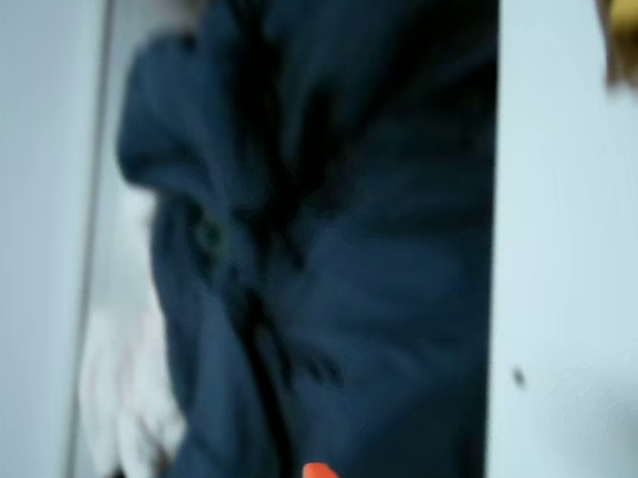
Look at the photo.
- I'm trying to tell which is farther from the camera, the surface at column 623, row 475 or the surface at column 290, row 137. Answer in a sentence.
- It would be the surface at column 290, row 137.
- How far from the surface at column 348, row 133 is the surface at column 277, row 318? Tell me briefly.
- 23.8 centimetres or so.
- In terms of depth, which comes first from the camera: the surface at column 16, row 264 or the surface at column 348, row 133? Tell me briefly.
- Should be the surface at column 348, row 133.
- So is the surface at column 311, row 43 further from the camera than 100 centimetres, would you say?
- nope
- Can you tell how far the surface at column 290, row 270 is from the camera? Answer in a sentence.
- It's 58.2 centimetres away.
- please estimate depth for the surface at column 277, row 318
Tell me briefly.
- Approximately 60.2 centimetres.
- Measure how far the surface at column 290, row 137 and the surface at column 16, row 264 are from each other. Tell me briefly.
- Looks like 91.5 centimetres.
